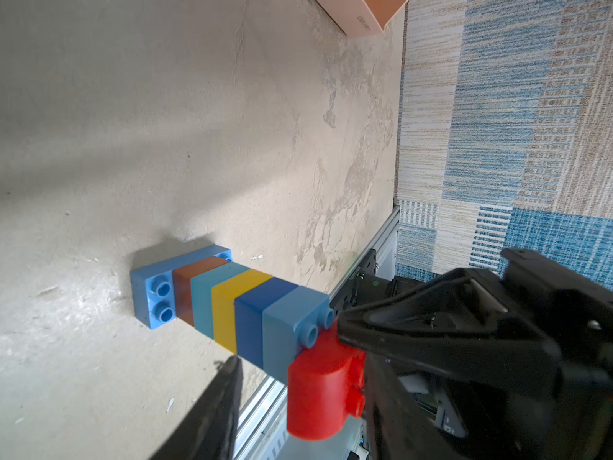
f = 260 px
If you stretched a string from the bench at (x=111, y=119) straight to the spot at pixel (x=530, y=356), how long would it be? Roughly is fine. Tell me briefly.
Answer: roughly 8 inches
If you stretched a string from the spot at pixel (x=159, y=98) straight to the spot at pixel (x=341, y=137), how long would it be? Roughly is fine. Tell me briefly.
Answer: roughly 10 inches
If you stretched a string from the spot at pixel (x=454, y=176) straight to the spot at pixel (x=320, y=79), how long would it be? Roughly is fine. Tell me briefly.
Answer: roughly 18 inches
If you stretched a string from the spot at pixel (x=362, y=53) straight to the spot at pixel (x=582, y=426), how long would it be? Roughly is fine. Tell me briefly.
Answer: roughly 16 inches
